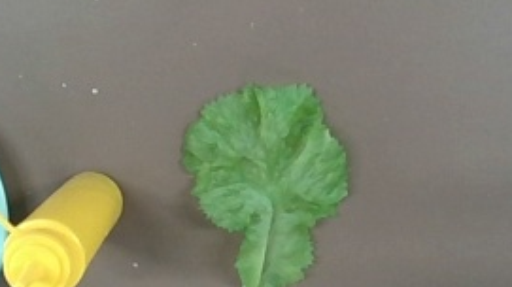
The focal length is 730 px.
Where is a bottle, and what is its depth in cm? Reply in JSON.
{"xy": [50, 250], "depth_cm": 40.4}
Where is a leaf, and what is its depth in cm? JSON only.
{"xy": [265, 159], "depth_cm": 53.8}
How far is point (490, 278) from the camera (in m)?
0.563
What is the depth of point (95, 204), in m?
0.484
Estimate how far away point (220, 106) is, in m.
0.541
